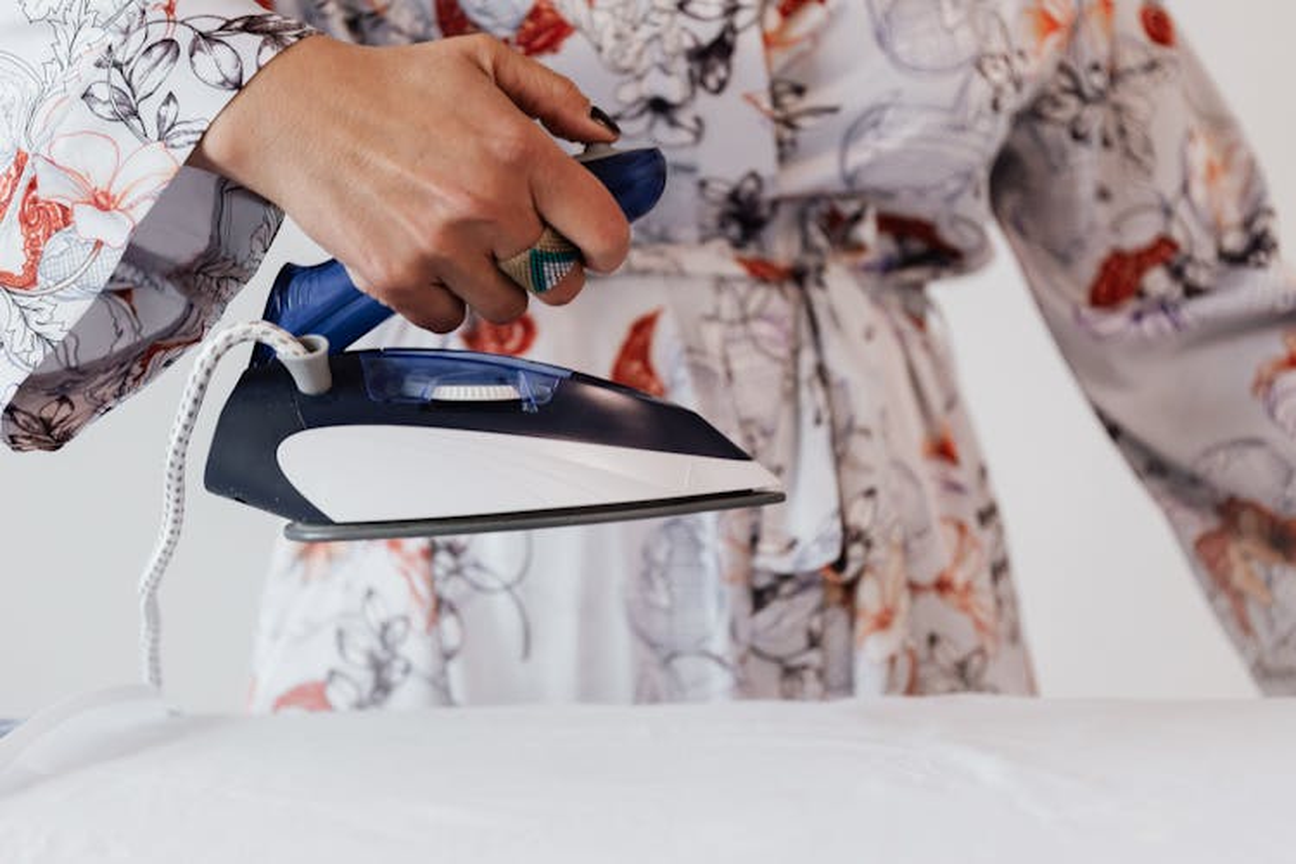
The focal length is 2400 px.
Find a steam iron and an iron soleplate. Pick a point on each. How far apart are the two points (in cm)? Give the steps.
Steam iron: pixel (460, 425), depth ≈ 104.8 cm
Iron soleplate: pixel (529, 519), depth ≈ 105.9 cm
Offset across the image ≈ 5.1 cm
Depth offset = 105.9 - 104.8 = 1.1 cm
Distance = √(offset across the image² + depth offset²) = √(5.1² + 1.1²) = 5.2 cm
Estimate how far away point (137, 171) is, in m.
1.023
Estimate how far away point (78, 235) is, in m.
1.030
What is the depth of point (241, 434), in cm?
105.9
